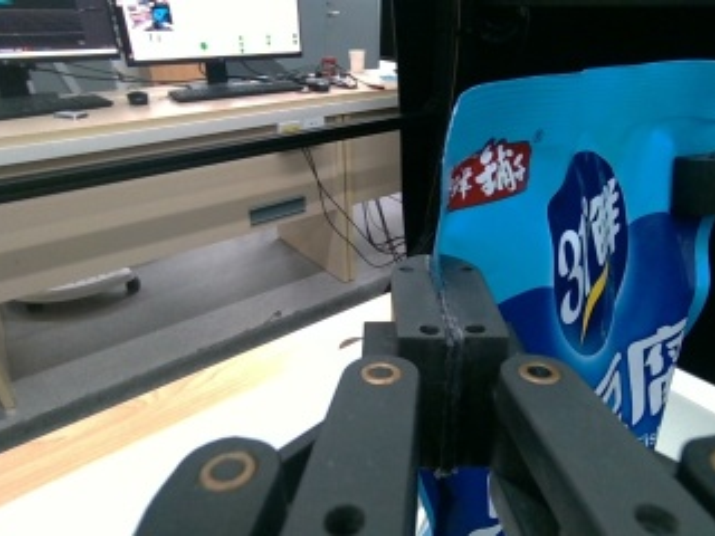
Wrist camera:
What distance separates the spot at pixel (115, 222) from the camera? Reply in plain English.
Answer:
Roughly 139.6 centimetres from the viewpoint.
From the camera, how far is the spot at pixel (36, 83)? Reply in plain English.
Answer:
It's 180.8 centimetres away.
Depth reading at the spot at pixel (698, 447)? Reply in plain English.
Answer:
Roughly 5.7 centimetres from the viewpoint.
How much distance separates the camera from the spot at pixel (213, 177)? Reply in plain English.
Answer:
Depth: 151.1 centimetres.
